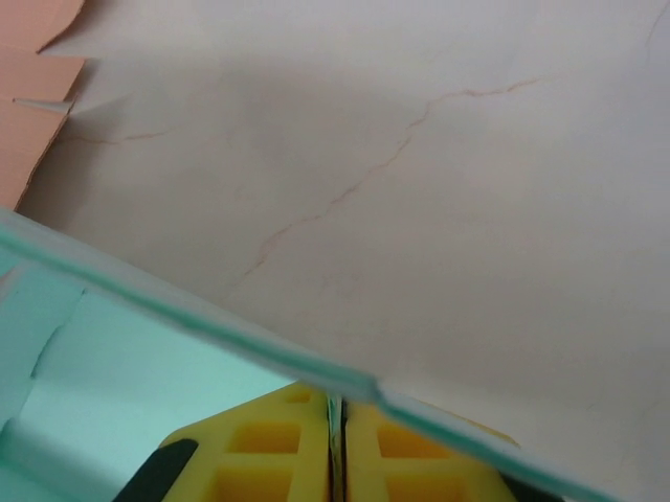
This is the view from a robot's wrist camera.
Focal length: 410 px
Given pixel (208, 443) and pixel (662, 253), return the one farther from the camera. Between pixel (208, 443) and pixel (662, 253), the more distant from the lens is pixel (662, 253).
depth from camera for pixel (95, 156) Pixel (95, 156) appears at a camera distance of 25.2 cm.
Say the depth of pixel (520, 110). Measured from the camera, pixel (520, 110) is 24.2 cm away.
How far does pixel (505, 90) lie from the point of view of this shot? Seen from the camera, pixel (505, 90) lies at a depth of 24.8 cm.
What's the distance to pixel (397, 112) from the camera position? Pixel (397, 112) has a depth from the camera of 24.8 cm.
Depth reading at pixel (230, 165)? Seen from the camera, pixel (230, 165) lies at a depth of 24.3 cm.
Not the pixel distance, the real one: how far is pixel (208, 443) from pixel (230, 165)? From pixel (208, 443) to pixel (230, 165) it is 20.1 cm.
